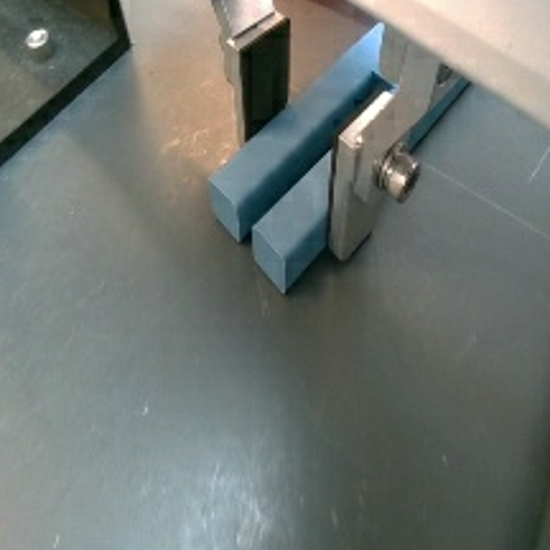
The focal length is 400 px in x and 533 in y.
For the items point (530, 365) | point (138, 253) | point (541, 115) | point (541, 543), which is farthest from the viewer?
point (138, 253)

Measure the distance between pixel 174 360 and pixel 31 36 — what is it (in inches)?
5.34

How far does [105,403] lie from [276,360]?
5.2cm

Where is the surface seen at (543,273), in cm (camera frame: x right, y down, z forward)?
(9.4, 0.0, 13.6)

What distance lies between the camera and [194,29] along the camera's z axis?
19.8 centimetres

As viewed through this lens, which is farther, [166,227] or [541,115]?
[166,227]

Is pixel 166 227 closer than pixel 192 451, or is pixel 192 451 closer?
pixel 192 451

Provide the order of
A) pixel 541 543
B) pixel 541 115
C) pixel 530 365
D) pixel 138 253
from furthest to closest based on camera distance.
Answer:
1. pixel 138 253
2. pixel 530 365
3. pixel 541 543
4. pixel 541 115

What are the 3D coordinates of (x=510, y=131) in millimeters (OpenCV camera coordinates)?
(101, -46, 165)

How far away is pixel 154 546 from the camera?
10.5 cm

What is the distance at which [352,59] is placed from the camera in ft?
0.552

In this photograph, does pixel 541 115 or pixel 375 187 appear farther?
pixel 375 187

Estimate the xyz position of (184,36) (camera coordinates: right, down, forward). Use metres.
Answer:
(-0.045, -0.089, 0.196)

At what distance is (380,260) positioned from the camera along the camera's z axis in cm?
14.0

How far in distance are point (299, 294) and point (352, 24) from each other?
0.123 meters

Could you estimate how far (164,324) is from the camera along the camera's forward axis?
0.132 meters

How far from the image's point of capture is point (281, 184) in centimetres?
14.8

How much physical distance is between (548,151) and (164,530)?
0.177 m

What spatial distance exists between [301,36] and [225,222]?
0.309 feet

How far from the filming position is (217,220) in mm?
149

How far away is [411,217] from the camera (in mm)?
147

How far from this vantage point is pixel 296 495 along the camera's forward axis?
10.9 cm

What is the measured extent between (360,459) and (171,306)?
0.070 meters
